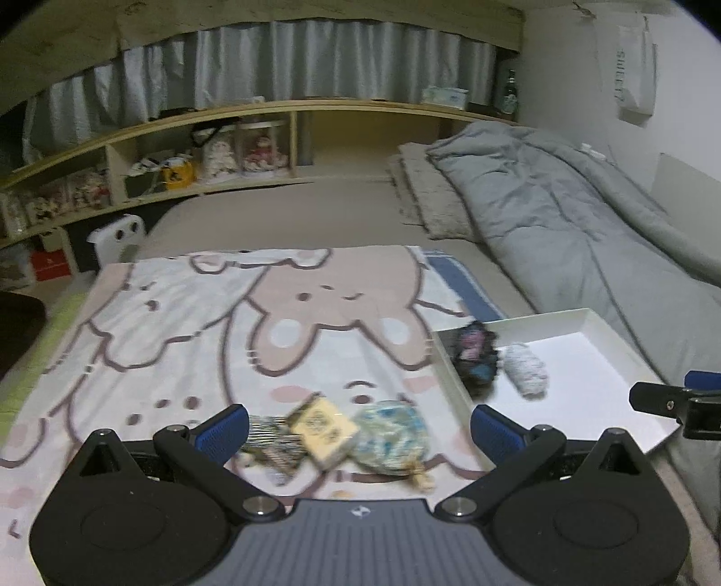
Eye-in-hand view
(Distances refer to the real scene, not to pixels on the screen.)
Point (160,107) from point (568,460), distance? 1.655 m
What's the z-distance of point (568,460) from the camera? 0.080 m
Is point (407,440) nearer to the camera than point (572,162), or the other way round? point (407,440)
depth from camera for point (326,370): 0.435 m
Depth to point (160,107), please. 1.021 m
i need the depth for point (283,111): 0.910 m
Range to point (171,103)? 1.027 m
